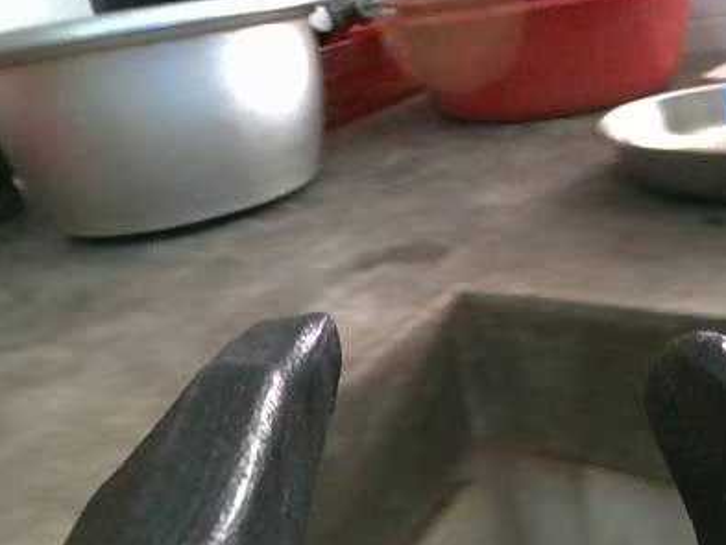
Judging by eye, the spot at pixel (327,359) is 9.7 cm from the camera.
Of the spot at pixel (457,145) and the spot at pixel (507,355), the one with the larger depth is the spot at pixel (457,145).
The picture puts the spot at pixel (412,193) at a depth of 45.8 cm.
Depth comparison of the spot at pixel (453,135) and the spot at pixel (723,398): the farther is the spot at pixel (453,135).
